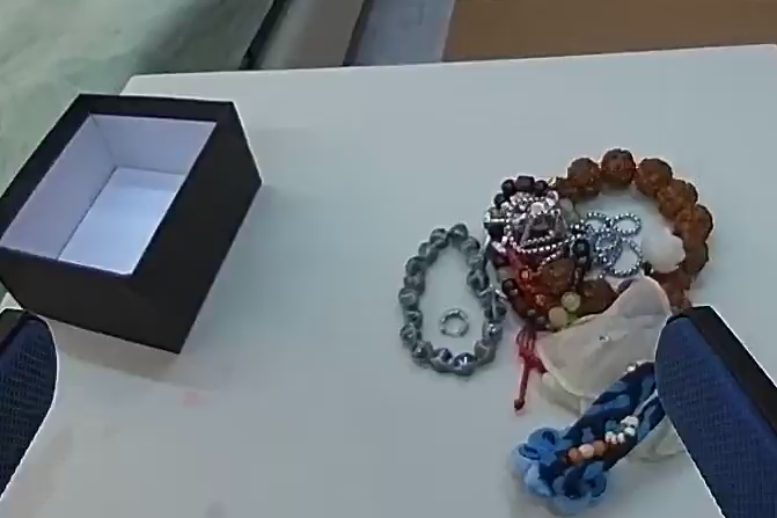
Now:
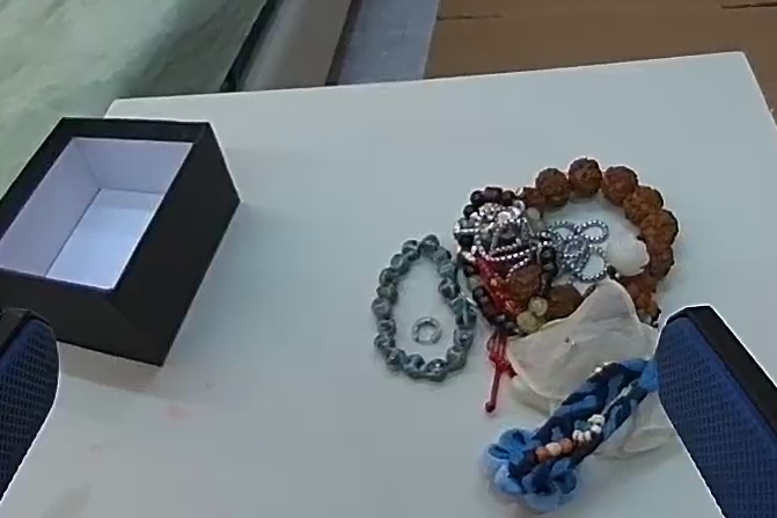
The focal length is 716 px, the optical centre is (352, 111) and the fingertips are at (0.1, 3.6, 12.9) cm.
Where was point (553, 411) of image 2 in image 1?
[584, 410]
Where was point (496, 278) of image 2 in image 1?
[527, 271]
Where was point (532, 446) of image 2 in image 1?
[563, 447]
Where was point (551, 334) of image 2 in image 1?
[584, 330]
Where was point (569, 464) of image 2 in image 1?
[601, 466]
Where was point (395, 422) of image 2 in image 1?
[417, 415]
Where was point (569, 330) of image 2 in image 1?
[602, 327]
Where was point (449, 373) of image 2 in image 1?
[477, 368]
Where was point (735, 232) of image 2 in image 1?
[769, 227]
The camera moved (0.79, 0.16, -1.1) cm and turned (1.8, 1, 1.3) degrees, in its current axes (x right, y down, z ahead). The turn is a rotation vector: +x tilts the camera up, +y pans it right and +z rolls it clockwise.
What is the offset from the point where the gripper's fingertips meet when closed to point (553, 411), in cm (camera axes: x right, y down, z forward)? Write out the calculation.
Same point in image 1: (584, 410)
Lens distortion: too large to triangulate
Estimated depth ≈ 26.0 cm
Right of the camera ≈ 8.0 cm
Down from the camera ≈ 12.0 cm
From the fingertips = (right, down, depth) - fingertips = (8.0, 12.0, 26.0) - (0.1, 3.6, 12.9) = (7.9, 8.4, 13.1) cm
Between the fingers? no
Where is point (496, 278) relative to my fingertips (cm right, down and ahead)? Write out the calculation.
Same point in image 1: (527, 271)
Lens distortion: too large to triangulate
Estimated depth ≈ 30.3 cm
Right of the camera ≈ 6.3 cm
Down from the camera ≈ 7.3 cm
From the fingertips = (right, down, depth) - fingertips = (6.3, 7.3, 30.3) - (0.1, 3.6, 12.9) = (6.2, 3.7, 17.4) cm
Between the fingers? no
